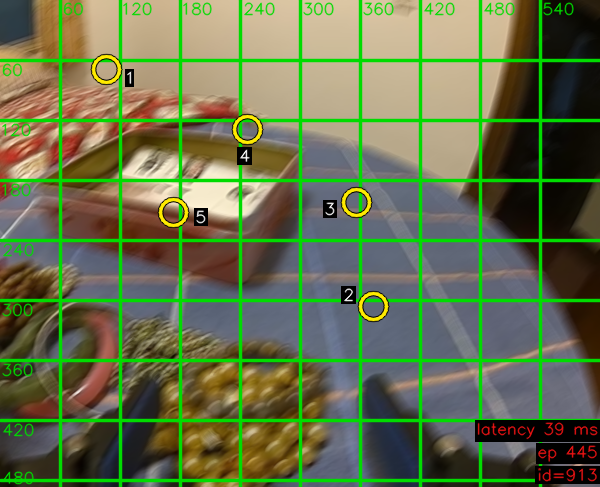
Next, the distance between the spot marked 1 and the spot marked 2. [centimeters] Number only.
267.3
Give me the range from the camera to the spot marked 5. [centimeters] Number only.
18.2
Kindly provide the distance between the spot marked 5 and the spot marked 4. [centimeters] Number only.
32.3
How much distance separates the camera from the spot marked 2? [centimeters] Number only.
20.6
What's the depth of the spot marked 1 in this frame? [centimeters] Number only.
189.2
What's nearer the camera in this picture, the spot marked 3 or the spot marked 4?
spot marked 3
